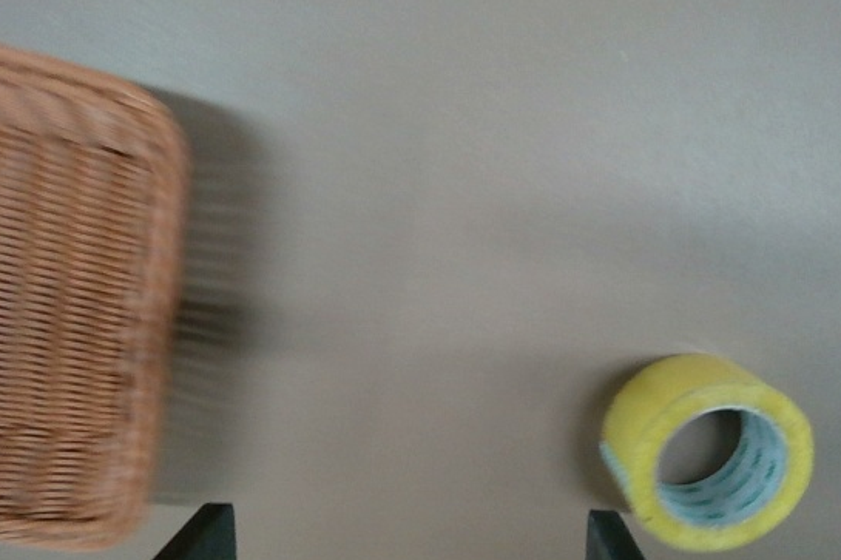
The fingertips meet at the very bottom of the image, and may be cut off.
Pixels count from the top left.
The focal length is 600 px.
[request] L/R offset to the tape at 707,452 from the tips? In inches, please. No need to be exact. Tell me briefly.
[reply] It comes to 7 inches right.
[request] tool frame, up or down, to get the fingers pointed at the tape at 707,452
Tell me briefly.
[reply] The gripper should go down.
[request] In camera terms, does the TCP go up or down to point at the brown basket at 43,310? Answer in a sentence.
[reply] Shift up, then it points at the brown basket at 43,310.
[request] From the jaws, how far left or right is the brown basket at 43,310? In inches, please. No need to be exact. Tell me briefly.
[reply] 9 inches left, more or less.
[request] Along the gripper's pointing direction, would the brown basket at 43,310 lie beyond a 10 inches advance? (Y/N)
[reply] N
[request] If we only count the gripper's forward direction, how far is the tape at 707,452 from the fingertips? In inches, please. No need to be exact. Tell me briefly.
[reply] It's 9 inches.
